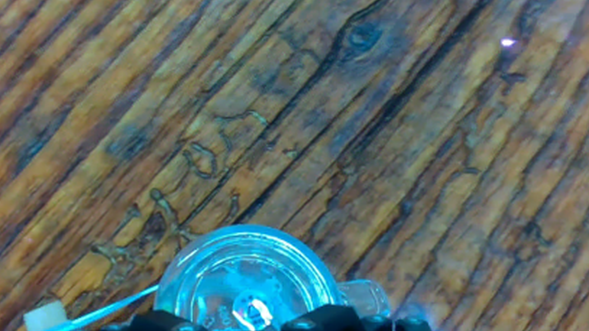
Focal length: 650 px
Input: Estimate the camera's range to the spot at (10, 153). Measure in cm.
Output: 42.4 centimetres
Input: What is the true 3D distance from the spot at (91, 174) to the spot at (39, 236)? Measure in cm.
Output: 5.2 centimetres
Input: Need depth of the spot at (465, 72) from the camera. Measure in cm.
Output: 45.4 centimetres
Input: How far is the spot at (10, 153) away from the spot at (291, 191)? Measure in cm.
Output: 18.9 centimetres
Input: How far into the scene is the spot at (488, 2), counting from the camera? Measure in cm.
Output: 46.1 centimetres
